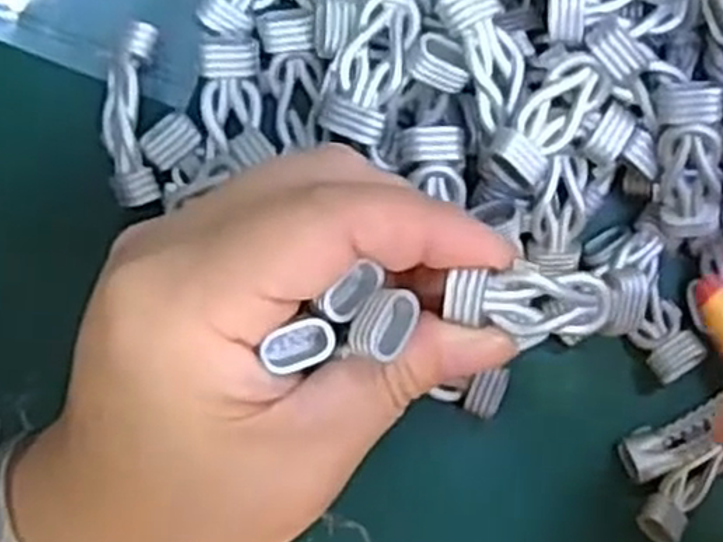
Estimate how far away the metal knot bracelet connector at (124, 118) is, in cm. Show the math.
Edge pixels: (130, 23), (135, 213)
Actual size ≈ 4.8 cm
Size in pixels = √((135 − 130)² + (213 − 23)²) = 190 px
Focal length ≈ 980 px
Depth = focal length × actual size ÷ size in pixels = 980 × 4.8 ÷ 190 = 24.8 cm
